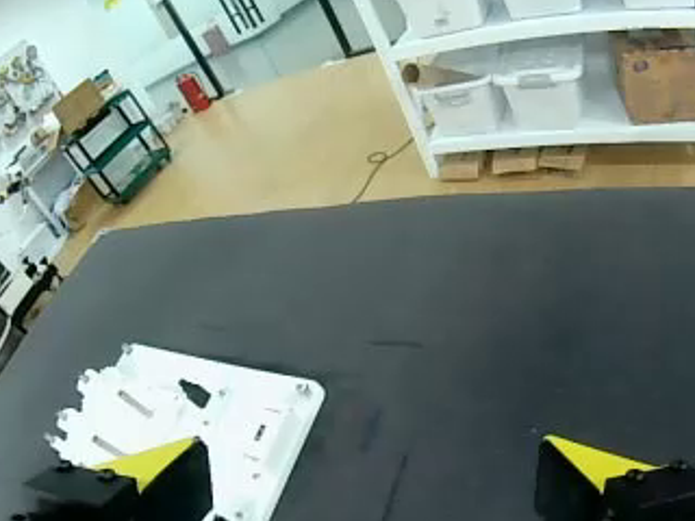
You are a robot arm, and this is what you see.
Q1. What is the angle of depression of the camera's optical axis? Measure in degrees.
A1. 37

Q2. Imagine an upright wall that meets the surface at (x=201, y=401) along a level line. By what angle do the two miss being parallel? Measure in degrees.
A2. 87

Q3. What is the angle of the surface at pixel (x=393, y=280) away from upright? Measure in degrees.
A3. 90

